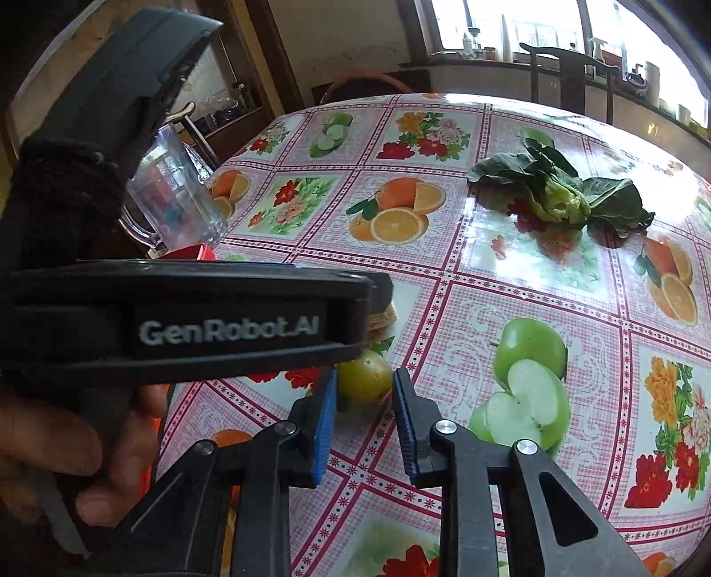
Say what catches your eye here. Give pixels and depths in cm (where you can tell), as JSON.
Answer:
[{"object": "clear jug", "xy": [173, 204]}, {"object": "small yellow-green fruit", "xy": [365, 377], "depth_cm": 11.6}]

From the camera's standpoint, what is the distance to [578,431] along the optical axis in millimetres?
88

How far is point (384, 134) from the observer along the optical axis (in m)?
0.271

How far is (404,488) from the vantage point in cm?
9.8

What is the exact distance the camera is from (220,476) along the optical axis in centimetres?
6.0

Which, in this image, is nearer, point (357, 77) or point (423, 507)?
point (423, 507)

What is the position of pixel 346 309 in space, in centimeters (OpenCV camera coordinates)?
(-0.3, 0.1, 6.1)

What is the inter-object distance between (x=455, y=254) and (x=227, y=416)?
6.95 inches

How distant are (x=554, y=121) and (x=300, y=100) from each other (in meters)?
1.628

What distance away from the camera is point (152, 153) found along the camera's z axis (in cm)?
17.1

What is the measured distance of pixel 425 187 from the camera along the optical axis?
22.2 cm

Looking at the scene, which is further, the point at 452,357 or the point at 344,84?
the point at 344,84

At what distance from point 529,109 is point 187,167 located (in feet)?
1.308

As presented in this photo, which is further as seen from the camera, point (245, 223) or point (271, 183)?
point (271, 183)

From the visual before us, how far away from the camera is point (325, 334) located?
0.201 ft

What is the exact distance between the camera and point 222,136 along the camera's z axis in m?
1.003

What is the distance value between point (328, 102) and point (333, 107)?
4.843 ft

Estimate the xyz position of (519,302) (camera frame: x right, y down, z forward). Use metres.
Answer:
(0.090, -0.002, 0.139)
